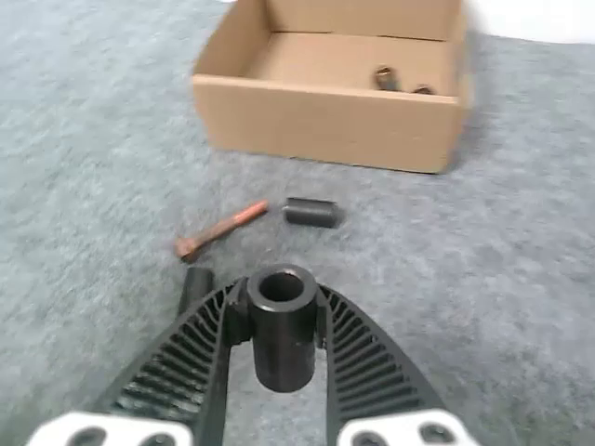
Operator: Say the depth of the black sleeve located at [281, 340]. Use inches. Leave out the unit.
Robot: 4.7
Operator: Figure out the depth difference between the spot at [458, 168] and the closer spot at [268, 407]
Use inches. Leave out the unit.
Robot: 3.5
Operator: Order the spot at [171, 384] and the spot at [390, 283] by distance to the camera: which is closest?
Robot: spot at [171, 384]
Operator: In this photo, does the spot at [355, 204] lie less than 20 in from the point the shot was taken from?
Robot: yes
Operator: What depth does the camera see the spot at [41, 356] at? Use inches. Leave out the unit.
Robot: 10.0
Operator: What's the depth to the spot at [123, 171]? Use inches. Leave out the unit.
Robot: 13.3
